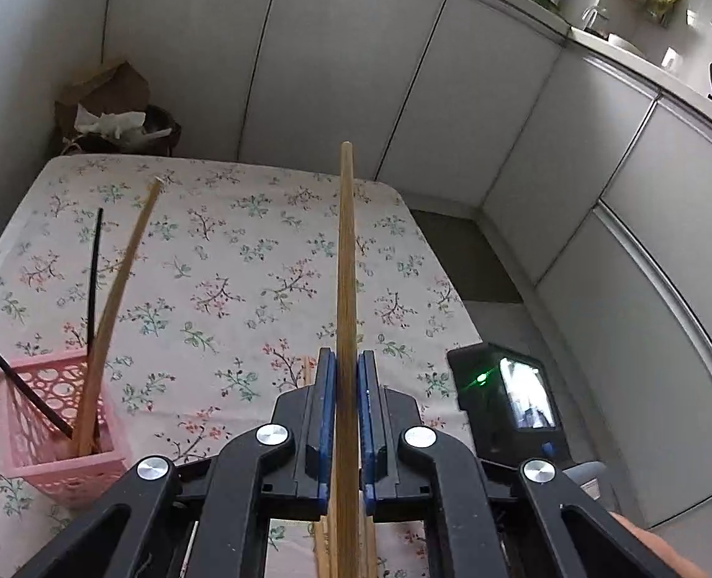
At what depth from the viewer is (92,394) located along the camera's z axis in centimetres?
17.4

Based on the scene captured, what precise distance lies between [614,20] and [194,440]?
1691 millimetres

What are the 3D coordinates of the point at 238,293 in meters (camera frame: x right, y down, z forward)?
(-0.124, 0.005, 0.393)

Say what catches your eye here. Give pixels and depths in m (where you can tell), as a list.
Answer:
- floral tablecloth (224, 248): 0.429 m
- pink perforated basket (63, 421): 0.186 m
- single wooden chopstick (347, 260)
- pale wooden chopstick (109, 309)

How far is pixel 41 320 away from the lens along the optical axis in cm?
27.7

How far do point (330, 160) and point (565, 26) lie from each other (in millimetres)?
806

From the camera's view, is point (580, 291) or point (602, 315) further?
point (580, 291)

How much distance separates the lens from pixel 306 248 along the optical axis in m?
0.473

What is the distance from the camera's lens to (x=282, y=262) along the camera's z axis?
443 mm

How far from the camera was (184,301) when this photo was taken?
0.361 m

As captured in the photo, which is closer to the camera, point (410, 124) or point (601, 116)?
point (601, 116)

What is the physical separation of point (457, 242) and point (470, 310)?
0.284 meters

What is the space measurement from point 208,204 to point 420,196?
0.834 metres

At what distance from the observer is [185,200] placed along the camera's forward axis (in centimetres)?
45.8

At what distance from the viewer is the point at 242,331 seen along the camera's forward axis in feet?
1.192

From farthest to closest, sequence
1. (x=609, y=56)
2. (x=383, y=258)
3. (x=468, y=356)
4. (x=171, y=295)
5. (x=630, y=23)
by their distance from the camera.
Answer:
(x=630, y=23)
(x=609, y=56)
(x=383, y=258)
(x=171, y=295)
(x=468, y=356)

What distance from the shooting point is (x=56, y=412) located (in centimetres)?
18.5

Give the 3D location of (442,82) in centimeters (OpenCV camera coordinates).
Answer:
(23.1, -54.2, 89.3)
